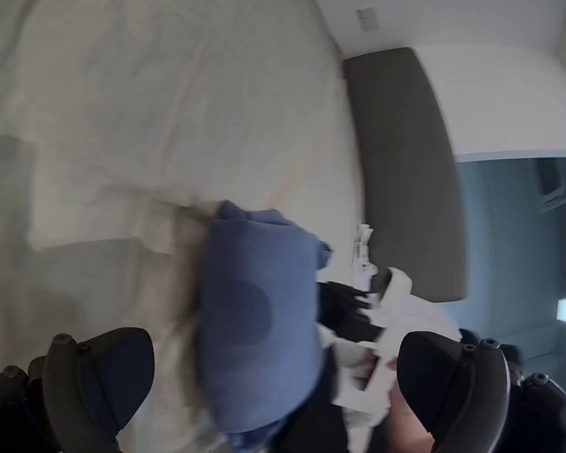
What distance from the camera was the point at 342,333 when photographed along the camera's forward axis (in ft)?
0.783

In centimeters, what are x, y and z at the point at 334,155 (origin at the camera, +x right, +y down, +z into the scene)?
(15.7, -21.6, 66.0)

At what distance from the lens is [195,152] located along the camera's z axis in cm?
17.3

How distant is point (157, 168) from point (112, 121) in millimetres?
46

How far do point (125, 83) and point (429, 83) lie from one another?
4.775 ft

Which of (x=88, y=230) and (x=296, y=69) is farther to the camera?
(x=296, y=69)

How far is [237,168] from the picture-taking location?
22.5cm

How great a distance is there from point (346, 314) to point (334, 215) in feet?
1.306

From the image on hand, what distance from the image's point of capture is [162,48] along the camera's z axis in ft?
0.430

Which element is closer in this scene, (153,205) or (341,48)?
(153,205)

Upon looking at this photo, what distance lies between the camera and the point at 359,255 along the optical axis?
0.905 meters

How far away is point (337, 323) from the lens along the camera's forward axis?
0.245 m

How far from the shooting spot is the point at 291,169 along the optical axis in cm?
35.6

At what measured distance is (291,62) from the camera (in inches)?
15.86

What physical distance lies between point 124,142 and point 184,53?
11.1 cm

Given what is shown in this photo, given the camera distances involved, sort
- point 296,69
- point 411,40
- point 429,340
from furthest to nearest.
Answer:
1. point 411,40
2. point 296,69
3. point 429,340

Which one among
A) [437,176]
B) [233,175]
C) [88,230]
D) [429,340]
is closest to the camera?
[429,340]

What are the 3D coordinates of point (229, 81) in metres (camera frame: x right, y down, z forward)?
(-0.059, -0.161, 0.215)

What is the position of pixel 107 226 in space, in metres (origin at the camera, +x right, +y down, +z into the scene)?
(-0.101, 0.000, 0.106)

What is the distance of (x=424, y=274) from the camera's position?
844 mm

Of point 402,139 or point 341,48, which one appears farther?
point 341,48

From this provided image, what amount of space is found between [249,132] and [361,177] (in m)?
0.895

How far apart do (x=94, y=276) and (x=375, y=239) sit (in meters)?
1.011
